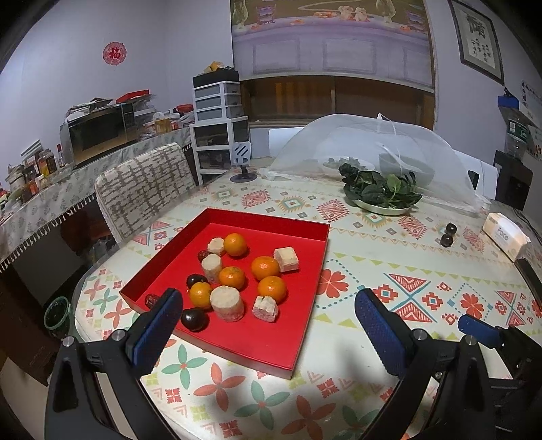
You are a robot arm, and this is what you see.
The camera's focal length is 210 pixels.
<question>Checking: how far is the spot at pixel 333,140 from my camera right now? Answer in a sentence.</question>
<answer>From where the picture was taken, the spot at pixel 333,140 is about 58.5 cm away.</answer>
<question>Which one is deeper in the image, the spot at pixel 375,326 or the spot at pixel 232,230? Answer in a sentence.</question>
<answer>Between the spot at pixel 232,230 and the spot at pixel 375,326, the one lying at greater depth is the spot at pixel 232,230.</answer>
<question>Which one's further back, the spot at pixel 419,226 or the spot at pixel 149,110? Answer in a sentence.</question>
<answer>Looking at the spot at pixel 419,226 and the spot at pixel 149,110, the one further back is the spot at pixel 149,110.</answer>
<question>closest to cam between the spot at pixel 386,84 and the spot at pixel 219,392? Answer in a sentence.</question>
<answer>The nearer to the camera, of the spot at pixel 386,84 and the spot at pixel 219,392, is the spot at pixel 219,392.</answer>
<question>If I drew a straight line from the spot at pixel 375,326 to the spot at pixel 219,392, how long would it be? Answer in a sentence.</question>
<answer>The distance separating the spot at pixel 375,326 and the spot at pixel 219,392 is roughly 16.4 cm.</answer>
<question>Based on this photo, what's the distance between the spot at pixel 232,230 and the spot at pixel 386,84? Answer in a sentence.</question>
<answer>The distance separating the spot at pixel 232,230 and the spot at pixel 386,84 is roughly 156.6 cm.</answer>
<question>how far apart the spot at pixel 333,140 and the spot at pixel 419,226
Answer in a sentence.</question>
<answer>The straight-line distance between the spot at pixel 333,140 and the spot at pixel 419,226 is 37.1 cm.</answer>
